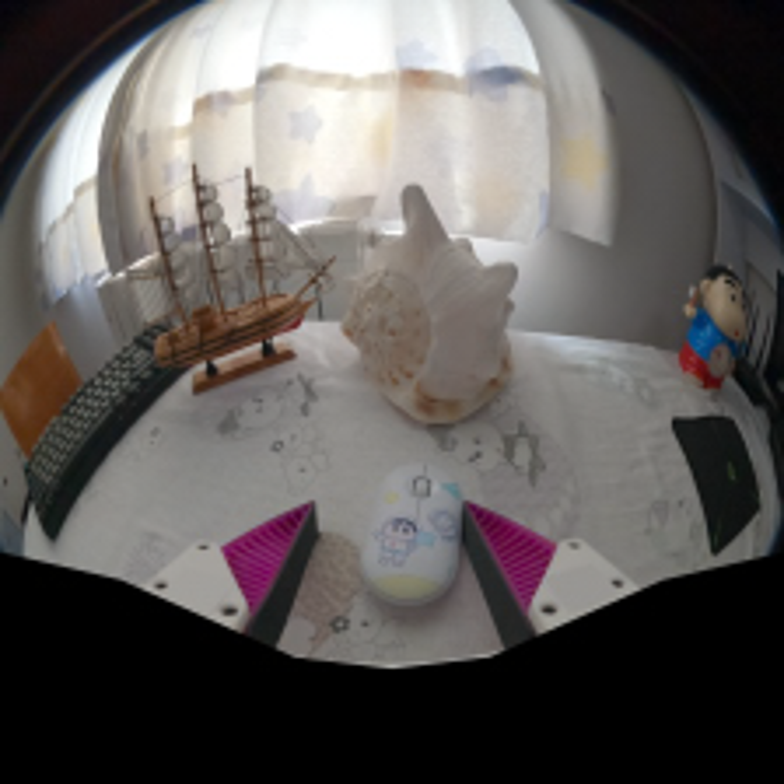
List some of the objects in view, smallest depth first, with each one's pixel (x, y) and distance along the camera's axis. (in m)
white conch shell: [425, 316]; 0.246 m
wooden model sailing ship: [208, 330]; 0.270 m

